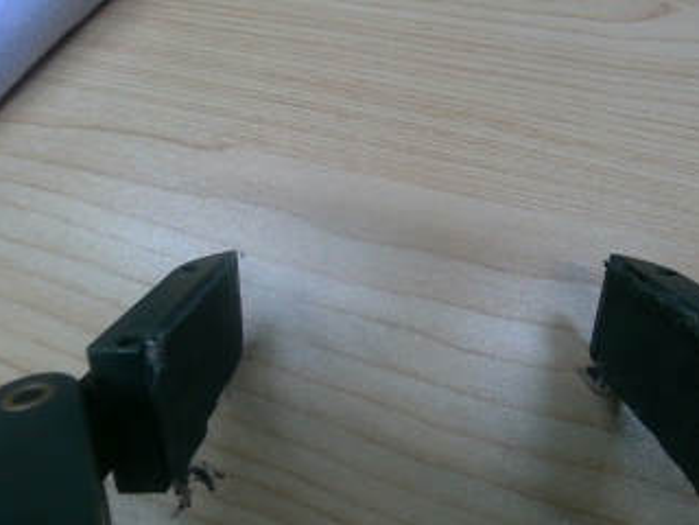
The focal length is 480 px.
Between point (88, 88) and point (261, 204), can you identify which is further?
point (88, 88)

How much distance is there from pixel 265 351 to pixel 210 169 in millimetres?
54

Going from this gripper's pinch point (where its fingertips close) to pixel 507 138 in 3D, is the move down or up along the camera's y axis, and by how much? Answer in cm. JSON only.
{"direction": "up", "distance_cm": 4.3}

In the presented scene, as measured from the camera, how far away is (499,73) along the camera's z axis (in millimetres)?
142

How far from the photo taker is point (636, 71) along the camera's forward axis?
0.461 ft

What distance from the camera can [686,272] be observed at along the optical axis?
4.25 inches

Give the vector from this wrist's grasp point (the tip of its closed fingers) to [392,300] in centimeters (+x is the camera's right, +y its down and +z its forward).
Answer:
(-0.4, 0.0, -0.4)

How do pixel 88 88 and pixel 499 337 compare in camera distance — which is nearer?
pixel 499 337

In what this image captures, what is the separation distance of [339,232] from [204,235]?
3.3 centimetres

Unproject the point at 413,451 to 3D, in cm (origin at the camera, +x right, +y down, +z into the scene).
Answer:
(1.3, 3.7, 9.2)

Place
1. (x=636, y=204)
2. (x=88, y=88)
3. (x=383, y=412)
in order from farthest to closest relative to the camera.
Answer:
1. (x=88, y=88)
2. (x=636, y=204)
3. (x=383, y=412)

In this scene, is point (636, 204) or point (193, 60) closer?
point (636, 204)

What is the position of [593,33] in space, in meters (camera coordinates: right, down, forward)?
(0.079, -0.074, 0.149)

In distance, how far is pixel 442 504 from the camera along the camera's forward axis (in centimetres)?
8.8

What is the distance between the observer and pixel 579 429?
9.3cm

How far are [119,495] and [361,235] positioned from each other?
7.2cm

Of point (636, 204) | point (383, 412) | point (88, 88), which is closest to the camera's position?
point (383, 412)

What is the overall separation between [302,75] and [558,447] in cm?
12.0

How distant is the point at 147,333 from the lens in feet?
0.210

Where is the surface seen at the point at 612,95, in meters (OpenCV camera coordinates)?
(0.078, -0.049, 0.136)

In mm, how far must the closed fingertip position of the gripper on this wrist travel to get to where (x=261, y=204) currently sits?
44

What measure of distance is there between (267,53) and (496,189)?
84mm

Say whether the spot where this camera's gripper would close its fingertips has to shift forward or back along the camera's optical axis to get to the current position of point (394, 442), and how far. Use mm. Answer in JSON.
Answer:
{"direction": "back", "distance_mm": 19}

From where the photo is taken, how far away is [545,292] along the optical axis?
107mm

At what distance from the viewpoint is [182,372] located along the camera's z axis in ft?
0.227

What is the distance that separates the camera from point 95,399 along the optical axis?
0.207 ft
